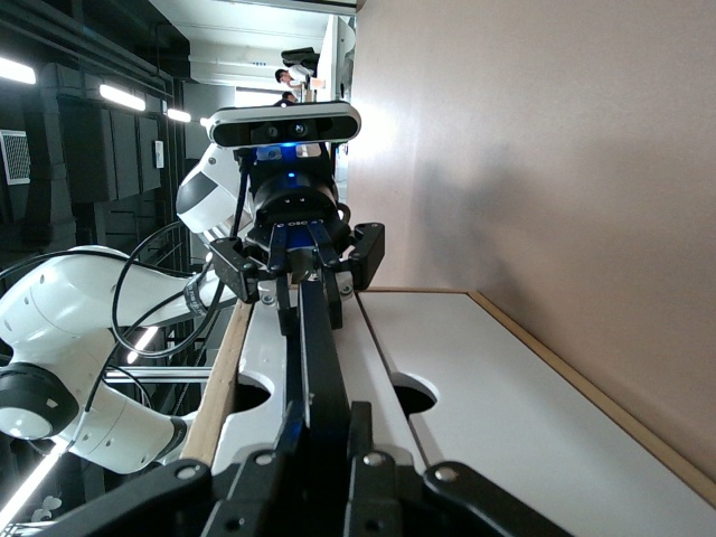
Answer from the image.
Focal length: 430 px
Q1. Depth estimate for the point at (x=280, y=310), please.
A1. 242 mm.

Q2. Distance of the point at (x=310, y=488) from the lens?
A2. 128 mm.

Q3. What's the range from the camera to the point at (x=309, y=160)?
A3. 334 mm.

